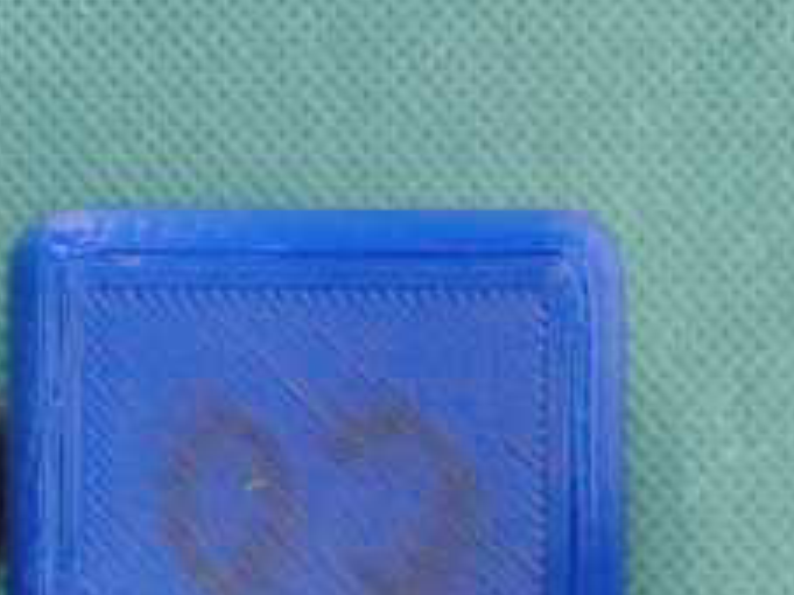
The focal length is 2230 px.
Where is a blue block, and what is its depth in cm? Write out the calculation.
Location: (316, 502)
Opposite edges: (12, 505), (620, 505)
Size in the image = 620 - 12 = 608 px
Physical size ~ 3.8 cm
Depth = focal length * physical size / size in the image = 2230 * 3.8 / 608 = 13.9 cm
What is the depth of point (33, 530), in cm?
13.9
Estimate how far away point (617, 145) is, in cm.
18.5
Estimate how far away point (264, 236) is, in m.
0.140
